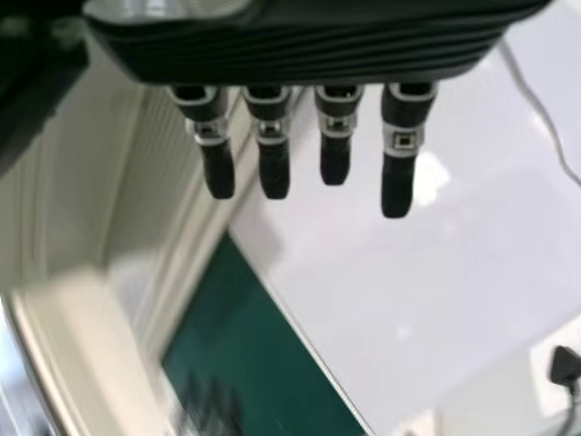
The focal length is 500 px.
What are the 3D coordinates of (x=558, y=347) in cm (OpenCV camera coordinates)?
(27.0, 13.0, 45.9)

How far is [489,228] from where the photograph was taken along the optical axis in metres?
0.544

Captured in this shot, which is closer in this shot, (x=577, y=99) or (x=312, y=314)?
(x=577, y=99)

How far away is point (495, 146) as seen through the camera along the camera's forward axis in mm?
523

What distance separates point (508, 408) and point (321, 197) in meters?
0.387

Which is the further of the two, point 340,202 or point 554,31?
point 340,202

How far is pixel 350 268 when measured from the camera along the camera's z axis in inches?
28.16

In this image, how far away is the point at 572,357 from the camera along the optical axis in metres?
0.439

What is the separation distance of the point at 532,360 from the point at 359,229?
0.287m

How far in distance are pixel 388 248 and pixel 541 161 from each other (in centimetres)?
23.8

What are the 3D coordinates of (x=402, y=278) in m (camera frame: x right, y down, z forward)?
(0.146, 0.080, 0.648)

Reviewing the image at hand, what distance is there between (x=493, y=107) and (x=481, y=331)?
0.852ft

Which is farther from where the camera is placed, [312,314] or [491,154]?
[312,314]

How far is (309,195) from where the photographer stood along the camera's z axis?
757 mm

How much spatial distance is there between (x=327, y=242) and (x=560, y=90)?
396 mm

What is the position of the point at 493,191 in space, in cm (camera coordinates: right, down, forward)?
(22.5, -2.9, 53.4)

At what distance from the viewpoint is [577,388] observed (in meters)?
0.436

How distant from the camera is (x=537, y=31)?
460 mm

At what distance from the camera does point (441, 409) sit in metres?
0.622

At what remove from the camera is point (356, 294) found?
0.714 metres

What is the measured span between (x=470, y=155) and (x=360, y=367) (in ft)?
1.180
